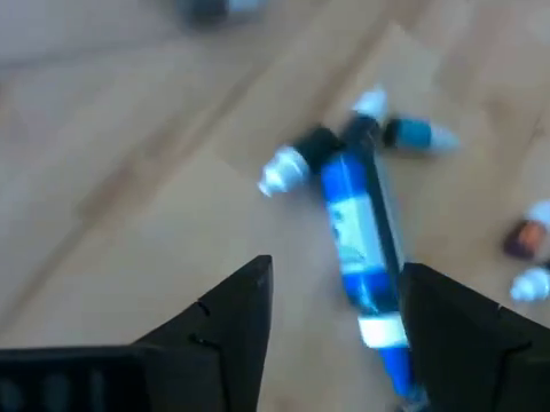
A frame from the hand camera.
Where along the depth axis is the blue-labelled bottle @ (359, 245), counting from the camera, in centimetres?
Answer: 17.4 centimeters.
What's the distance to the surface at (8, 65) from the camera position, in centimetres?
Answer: 18.3 centimeters.
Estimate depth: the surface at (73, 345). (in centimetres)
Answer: 16.3 centimeters.
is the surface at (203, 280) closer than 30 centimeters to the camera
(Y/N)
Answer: Y.
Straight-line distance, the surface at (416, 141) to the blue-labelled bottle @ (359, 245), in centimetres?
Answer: 8.1 centimeters.
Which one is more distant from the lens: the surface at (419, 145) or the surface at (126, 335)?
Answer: The surface at (419, 145).
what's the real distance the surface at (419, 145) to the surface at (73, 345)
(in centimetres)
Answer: 20.2 centimeters.
